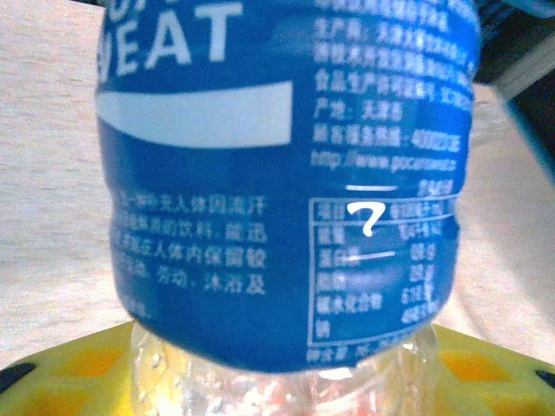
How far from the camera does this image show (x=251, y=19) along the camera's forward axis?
2.02 inches

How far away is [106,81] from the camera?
62 millimetres

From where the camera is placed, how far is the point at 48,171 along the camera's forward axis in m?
0.26

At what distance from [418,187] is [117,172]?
2.19 inches

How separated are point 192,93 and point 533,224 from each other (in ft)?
2.08

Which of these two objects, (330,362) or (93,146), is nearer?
(330,362)

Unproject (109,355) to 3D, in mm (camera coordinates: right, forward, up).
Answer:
(-35, 71, -31)

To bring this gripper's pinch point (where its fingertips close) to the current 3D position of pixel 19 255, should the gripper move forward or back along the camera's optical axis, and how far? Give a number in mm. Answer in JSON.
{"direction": "forward", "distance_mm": 131}

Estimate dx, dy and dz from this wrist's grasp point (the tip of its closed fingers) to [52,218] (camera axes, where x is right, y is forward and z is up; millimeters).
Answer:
(-165, 150, 26)

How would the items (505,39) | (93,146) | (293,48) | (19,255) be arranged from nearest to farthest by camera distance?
(293,48) < (19,255) < (93,146) < (505,39)

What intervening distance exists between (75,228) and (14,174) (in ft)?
0.20

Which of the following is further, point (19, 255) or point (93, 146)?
point (93, 146)

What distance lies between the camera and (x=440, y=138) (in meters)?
0.06

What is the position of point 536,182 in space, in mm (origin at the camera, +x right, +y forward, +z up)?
(465, 599, 45)

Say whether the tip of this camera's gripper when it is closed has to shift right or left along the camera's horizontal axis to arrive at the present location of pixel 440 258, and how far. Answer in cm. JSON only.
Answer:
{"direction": "right", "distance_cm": 3.0}

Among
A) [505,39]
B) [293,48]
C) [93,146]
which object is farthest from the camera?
[505,39]

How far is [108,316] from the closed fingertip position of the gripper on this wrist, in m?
0.18

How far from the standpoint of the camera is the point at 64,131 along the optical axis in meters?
0.28

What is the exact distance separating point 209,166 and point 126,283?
30mm

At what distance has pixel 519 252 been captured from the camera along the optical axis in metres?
0.47

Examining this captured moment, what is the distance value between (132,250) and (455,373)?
0.07 m

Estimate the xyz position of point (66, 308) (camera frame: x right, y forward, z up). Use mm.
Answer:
(-140, 222, -67)

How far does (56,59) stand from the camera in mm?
303

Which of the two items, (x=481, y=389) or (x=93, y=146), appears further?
(x=93, y=146)

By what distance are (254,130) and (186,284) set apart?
0.094ft

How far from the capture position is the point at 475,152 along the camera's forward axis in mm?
552

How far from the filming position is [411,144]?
0.06m
